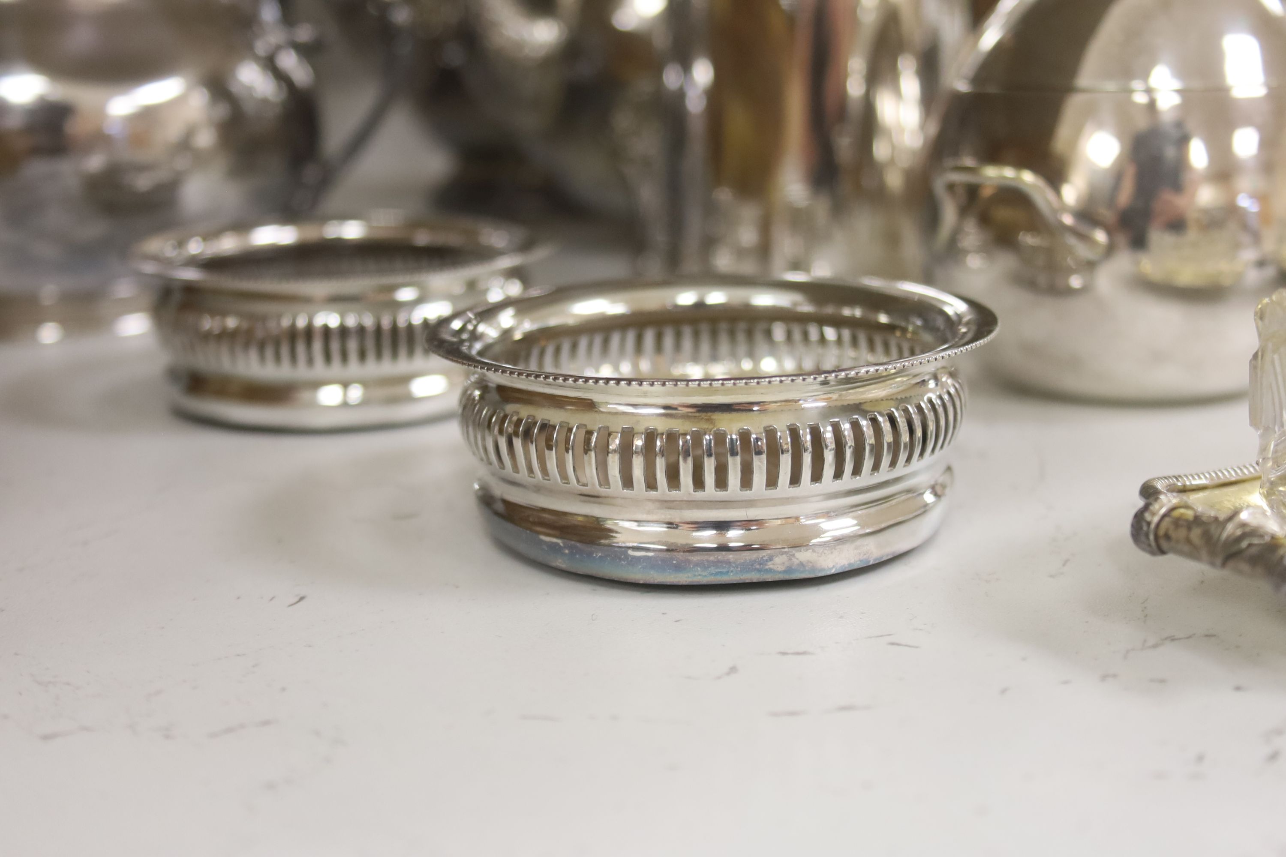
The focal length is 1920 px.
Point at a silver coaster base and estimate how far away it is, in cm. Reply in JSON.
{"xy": [720, 538], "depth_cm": 51.8}
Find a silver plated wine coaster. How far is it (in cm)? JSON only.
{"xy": [713, 424], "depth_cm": 51.5}
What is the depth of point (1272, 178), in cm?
62.5
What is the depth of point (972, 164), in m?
0.655
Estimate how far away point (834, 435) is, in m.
0.517
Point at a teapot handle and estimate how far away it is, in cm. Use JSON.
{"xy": [1039, 197], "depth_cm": 63.0}
